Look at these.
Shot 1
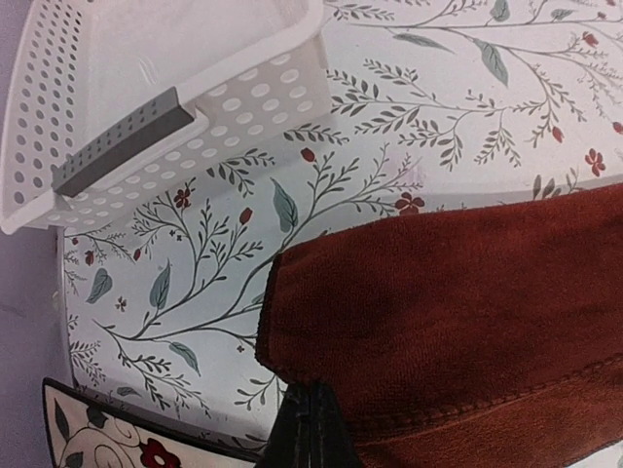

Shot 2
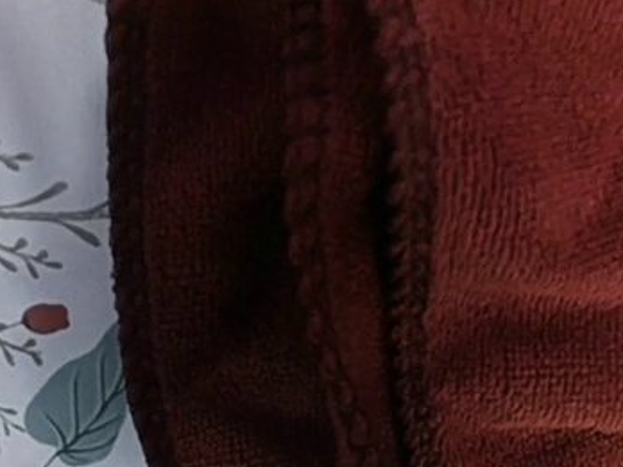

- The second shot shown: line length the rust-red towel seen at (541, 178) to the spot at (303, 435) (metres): 0.056
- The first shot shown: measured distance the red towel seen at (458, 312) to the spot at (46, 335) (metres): 0.358
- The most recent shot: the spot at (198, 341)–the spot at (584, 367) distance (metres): 0.065
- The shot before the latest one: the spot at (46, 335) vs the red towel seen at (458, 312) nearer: red towel seen at (458, 312)
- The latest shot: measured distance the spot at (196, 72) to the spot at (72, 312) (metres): 0.044
